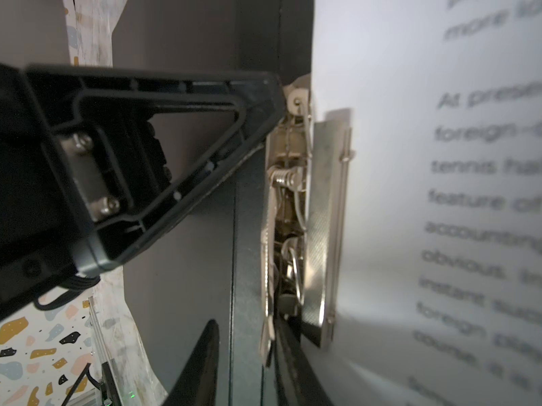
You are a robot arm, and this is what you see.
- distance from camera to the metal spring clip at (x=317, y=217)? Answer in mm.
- 78 mm
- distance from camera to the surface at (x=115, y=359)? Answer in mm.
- 365 mm
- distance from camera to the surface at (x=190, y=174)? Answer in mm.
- 74 mm
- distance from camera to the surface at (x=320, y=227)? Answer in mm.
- 77 mm
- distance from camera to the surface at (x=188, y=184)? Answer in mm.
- 75 mm
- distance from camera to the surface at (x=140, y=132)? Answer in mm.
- 88 mm
